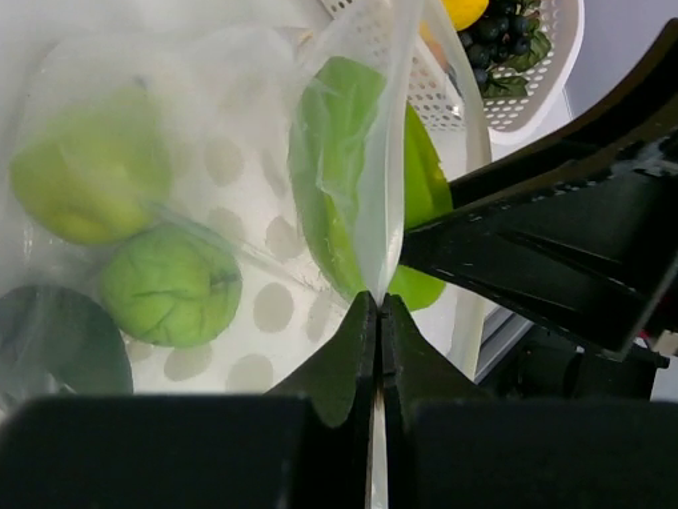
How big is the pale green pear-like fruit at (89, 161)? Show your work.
True span ≈ 8.0 cm
Endpoints: (70, 107), (117, 240)
Apparent span = √((117 - 70)² + (240 - 107)²) = 141 px
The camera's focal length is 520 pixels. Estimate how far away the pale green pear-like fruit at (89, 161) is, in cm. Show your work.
Depth = focal length · true span / apparent span = 520 · 8.0 / 141 = 29.5 cm
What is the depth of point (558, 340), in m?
0.575
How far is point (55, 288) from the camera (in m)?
0.286
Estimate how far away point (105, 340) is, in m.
0.295
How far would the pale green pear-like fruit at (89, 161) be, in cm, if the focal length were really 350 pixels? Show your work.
Depth = focal length · true span / apparent span = 350 · 8.0 / 141 = 19.9 cm
